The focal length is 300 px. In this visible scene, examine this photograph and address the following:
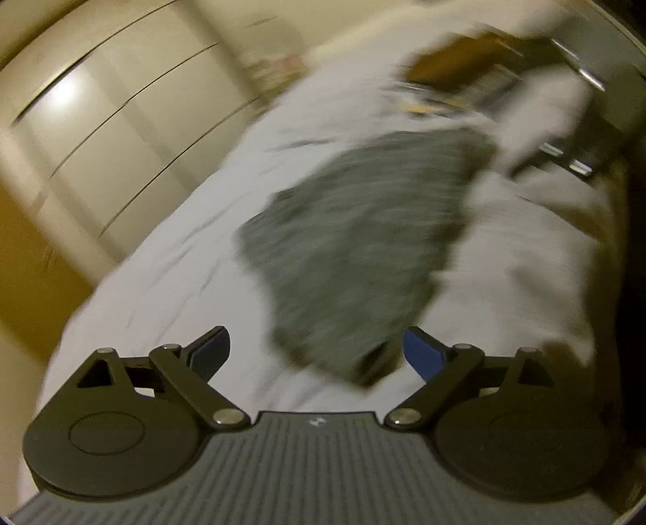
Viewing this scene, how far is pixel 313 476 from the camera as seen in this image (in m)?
0.043

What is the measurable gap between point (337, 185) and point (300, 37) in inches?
75.38

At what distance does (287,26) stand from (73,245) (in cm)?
221.8

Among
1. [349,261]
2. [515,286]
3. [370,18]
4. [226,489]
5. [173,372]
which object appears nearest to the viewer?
[226,489]

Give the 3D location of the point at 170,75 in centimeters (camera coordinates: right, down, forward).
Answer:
(-121.4, -150.2, 185.2)

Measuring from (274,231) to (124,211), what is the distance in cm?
208.9

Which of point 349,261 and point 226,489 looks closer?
point 226,489

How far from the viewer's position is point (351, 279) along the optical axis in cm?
21.3

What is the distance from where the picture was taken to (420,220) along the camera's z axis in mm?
209

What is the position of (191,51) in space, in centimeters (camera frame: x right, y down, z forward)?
(-108.8, -176.9, 188.7)

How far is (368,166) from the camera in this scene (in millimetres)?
317

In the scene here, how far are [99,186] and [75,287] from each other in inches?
30.92

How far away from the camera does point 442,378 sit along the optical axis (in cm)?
7.5

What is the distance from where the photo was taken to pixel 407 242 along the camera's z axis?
0.662ft

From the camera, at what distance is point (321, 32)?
1485 mm

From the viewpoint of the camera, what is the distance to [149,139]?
188.2 centimetres

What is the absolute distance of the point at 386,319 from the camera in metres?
0.173

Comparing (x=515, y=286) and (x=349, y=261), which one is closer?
(x=515, y=286)

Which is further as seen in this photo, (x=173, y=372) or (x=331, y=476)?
(x=173, y=372)

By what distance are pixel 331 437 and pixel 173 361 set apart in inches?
2.27

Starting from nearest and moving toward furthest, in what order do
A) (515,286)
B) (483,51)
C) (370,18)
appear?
(515,286), (483,51), (370,18)

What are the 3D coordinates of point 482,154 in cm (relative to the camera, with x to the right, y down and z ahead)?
(15.1, -9.8, 23.5)

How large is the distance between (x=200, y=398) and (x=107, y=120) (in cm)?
250.3
